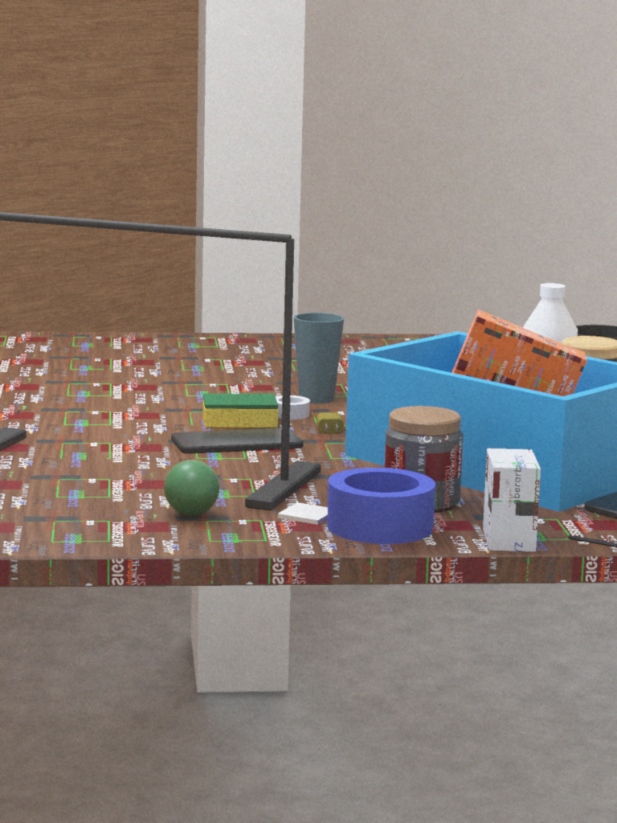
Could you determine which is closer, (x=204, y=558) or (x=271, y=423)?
(x=204, y=558)

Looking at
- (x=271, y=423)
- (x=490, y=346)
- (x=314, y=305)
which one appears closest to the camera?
(x=490, y=346)

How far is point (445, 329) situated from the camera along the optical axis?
213.61 inches

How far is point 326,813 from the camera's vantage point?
3.139 meters

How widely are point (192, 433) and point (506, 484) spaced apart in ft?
1.695

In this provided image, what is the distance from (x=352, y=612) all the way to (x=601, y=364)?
6.626 ft

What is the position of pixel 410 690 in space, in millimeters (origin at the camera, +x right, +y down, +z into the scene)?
(199, 541, 3670)

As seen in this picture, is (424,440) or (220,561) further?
(424,440)

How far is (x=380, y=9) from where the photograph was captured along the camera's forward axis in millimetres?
5386

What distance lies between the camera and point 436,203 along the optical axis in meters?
5.372

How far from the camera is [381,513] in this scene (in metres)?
1.853

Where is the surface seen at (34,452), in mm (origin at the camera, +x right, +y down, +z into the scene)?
(-313, 47, 2157)

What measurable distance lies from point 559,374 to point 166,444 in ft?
1.529

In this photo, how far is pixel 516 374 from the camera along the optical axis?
2.091m

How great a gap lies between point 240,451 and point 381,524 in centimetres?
36.9

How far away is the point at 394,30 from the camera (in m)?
5.367

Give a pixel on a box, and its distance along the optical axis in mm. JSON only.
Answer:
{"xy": [511, 500], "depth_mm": 1836}

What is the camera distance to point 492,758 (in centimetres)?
337.3
